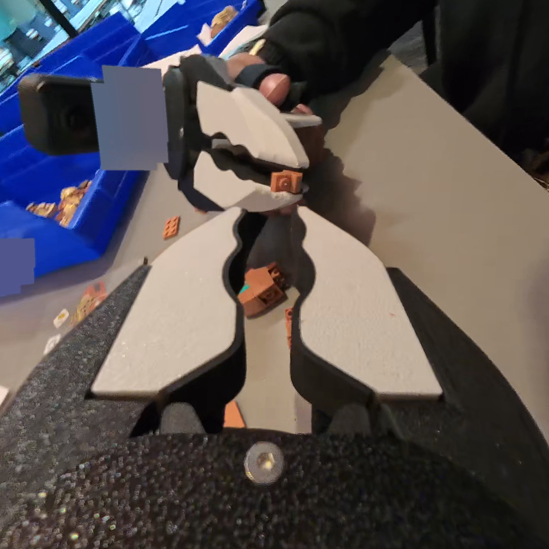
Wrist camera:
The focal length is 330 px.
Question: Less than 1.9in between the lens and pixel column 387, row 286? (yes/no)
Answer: no

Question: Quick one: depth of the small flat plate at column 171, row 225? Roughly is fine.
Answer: Approximately 13in.

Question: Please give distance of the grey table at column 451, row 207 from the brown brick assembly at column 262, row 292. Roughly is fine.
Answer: Around 5in, point to point.

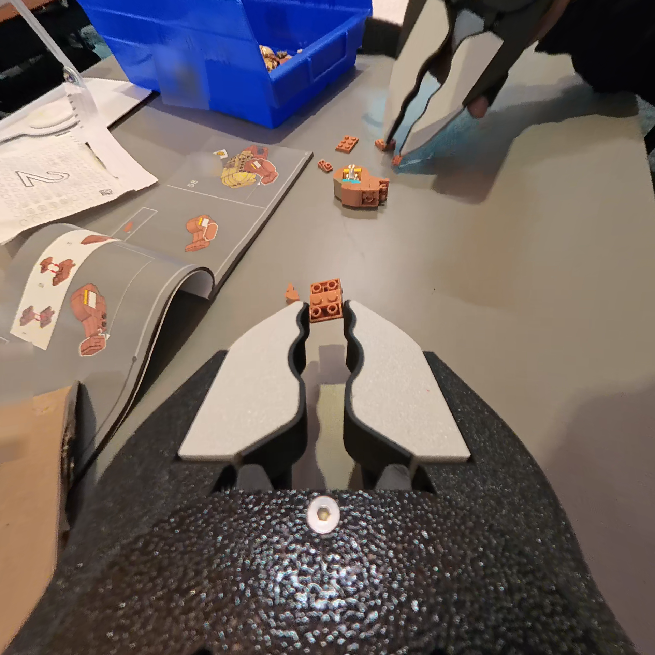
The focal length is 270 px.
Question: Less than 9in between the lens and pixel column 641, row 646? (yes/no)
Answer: yes

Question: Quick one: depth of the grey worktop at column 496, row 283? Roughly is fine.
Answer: Approximately 8in.

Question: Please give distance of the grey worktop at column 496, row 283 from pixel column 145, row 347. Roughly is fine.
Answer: Around 9in, point to point.

